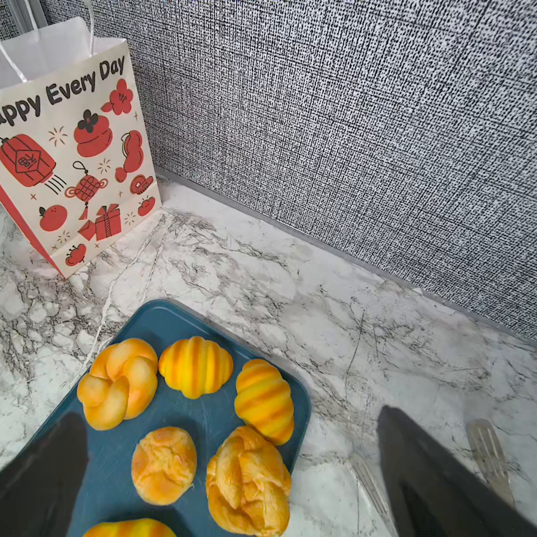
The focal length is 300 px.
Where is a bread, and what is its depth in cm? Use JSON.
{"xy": [247, 470], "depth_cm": 30.1}
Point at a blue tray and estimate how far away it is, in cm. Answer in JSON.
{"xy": [163, 323], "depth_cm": 44.0}
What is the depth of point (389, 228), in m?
0.487
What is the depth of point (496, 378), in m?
0.416
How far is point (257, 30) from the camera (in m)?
0.411
